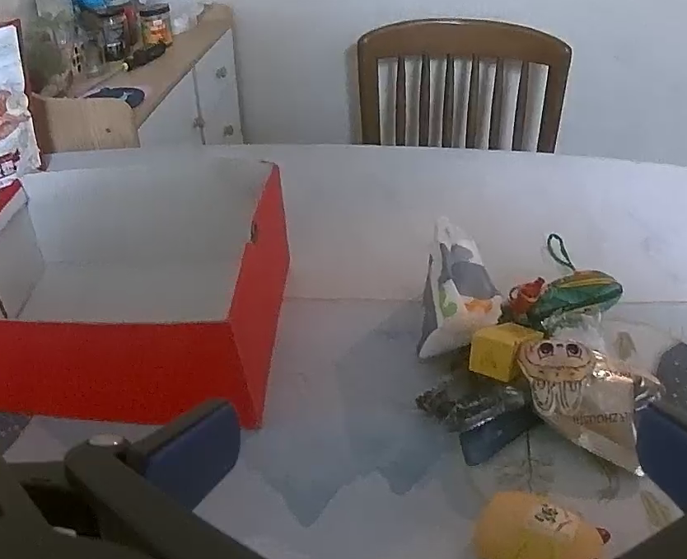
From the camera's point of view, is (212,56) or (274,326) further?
(212,56)

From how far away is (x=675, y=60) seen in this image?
1.279 meters

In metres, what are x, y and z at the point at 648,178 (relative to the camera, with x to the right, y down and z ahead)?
(0.387, -0.130, 0.710)

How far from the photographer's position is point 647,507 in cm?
36.4

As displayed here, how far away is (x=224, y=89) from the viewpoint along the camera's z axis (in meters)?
1.288

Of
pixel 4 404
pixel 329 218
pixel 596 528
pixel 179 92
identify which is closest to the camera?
pixel 596 528

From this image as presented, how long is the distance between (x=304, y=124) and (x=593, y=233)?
99.8 centimetres

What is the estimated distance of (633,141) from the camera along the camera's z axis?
1.425m

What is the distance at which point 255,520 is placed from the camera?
388 millimetres

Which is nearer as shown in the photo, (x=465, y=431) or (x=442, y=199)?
(x=465, y=431)

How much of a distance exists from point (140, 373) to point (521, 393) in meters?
0.272

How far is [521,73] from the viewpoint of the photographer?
124.0cm

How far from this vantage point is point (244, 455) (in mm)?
432

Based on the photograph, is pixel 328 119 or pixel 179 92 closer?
pixel 179 92

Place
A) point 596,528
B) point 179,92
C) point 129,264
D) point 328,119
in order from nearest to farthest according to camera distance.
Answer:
point 596,528, point 129,264, point 179,92, point 328,119

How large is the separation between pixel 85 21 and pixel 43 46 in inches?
8.92

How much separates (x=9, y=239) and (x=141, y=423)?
24.6 centimetres

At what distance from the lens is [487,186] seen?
0.708 meters

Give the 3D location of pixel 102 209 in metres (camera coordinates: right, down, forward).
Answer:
(-0.244, -0.067, 0.582)

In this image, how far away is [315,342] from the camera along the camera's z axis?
521 mm

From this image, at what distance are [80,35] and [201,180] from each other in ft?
2.408

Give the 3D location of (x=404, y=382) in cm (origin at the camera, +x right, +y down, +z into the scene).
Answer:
(4.7, 8.1, 47.9)

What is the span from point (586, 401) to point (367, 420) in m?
0.160
